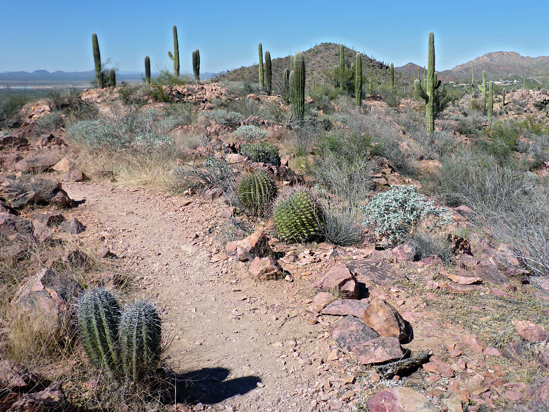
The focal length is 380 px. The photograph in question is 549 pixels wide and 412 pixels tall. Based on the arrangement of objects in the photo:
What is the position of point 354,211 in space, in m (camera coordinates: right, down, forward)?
(1.26, 0.09, 6.02)

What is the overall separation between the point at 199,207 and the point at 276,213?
1.87m

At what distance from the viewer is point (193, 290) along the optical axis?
4578 millimetres

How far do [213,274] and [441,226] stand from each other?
3.37 meters

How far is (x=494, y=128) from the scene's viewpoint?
57.5ft

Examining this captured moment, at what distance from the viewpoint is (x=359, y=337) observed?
3373mm

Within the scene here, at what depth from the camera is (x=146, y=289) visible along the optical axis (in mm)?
4555

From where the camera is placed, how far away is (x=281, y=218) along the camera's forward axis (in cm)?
557

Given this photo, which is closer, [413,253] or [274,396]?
[274,396]

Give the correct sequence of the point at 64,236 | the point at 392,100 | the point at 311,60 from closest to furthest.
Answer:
the point at 64,236 → the point at 392,100 → the point at 311,60

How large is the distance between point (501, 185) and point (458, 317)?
14.0ft

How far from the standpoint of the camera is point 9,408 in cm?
223

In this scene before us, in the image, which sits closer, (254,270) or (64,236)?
(254,270)

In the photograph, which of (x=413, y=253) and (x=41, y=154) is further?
(x=41, y=154)

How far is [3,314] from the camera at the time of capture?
3475 mm

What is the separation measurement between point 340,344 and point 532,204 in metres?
4.45

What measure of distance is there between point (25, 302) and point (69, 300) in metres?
0.35

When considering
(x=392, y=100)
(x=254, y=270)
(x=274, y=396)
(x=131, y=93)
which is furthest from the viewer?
(x=392, y=100)

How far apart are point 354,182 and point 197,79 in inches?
891

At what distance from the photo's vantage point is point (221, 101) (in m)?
19.7

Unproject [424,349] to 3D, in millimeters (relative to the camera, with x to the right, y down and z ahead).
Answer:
(1299, 1237, 3301)

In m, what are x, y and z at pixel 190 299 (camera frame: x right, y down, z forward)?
(-0.97, 1.07, 4.39)

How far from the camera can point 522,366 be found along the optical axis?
291 cm
